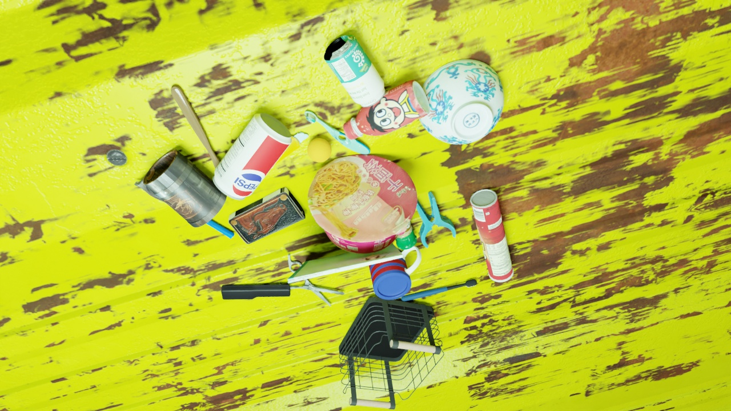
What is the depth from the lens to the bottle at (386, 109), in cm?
82.6
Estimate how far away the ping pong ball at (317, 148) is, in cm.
86.4
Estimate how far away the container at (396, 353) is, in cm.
114.7
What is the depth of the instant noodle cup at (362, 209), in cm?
88.2
